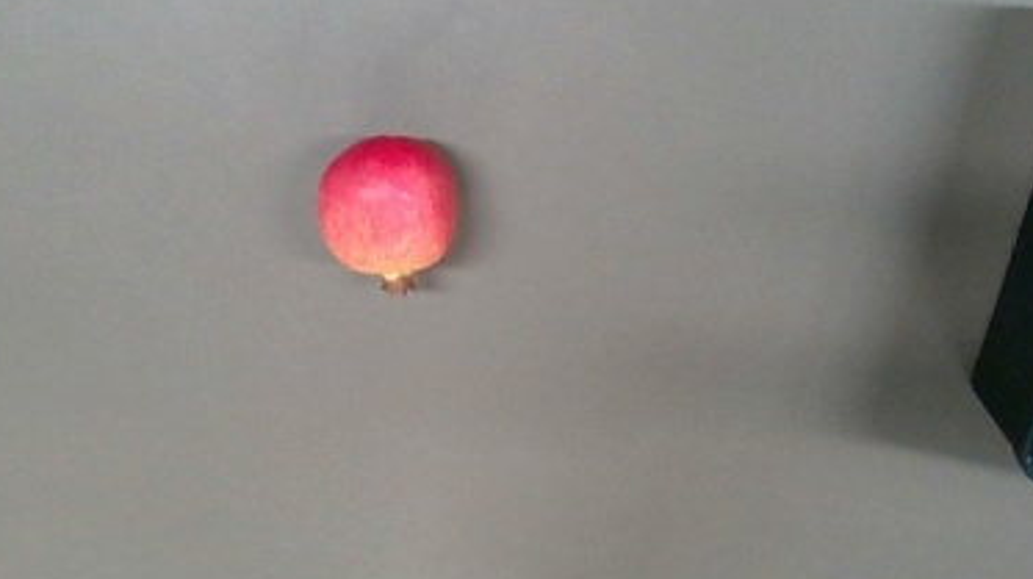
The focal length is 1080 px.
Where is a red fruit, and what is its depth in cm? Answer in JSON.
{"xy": [386, 198], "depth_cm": 56.6}
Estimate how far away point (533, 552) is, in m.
0.669
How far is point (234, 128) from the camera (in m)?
0.636
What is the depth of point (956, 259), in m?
0.603
